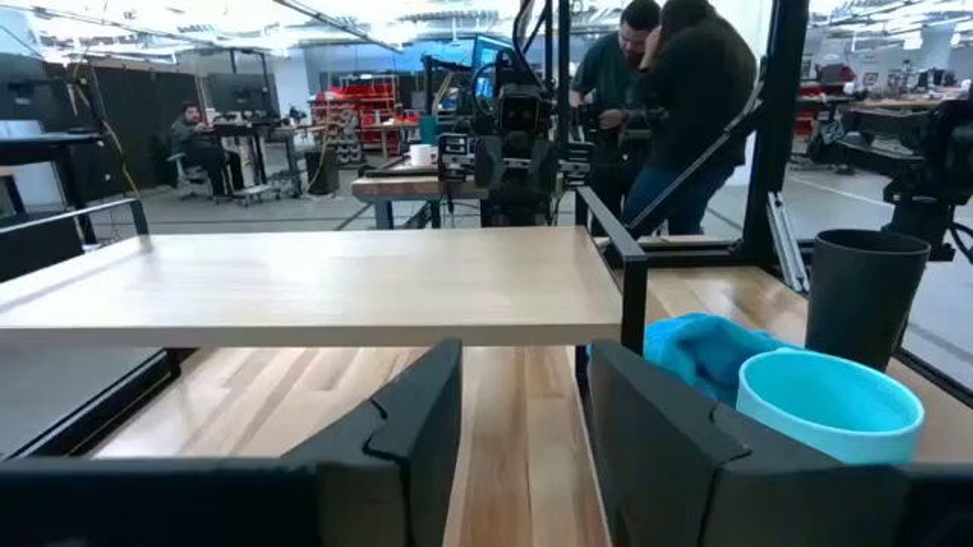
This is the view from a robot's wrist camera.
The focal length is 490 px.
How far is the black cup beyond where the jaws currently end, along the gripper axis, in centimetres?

26.0

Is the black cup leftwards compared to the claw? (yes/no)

No.

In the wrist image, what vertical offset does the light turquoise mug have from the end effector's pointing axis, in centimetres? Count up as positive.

-11.9

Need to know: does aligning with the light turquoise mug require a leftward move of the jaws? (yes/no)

No.

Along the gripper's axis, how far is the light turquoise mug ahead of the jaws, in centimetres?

15.9

